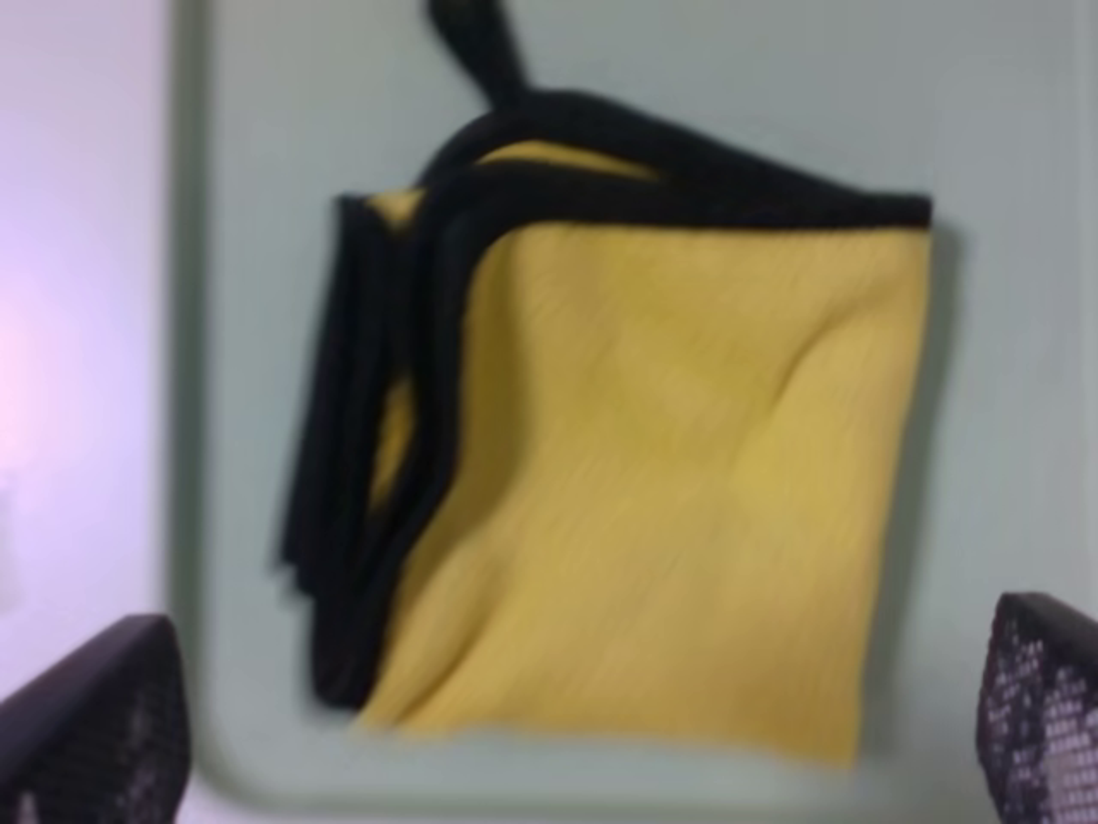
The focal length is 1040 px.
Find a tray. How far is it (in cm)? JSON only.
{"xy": [256, 345], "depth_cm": 27.8}
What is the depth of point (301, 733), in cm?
27.4
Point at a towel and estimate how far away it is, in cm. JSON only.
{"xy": [668, 496], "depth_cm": 26.8}
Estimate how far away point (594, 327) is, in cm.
26.7
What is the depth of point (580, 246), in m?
0.266
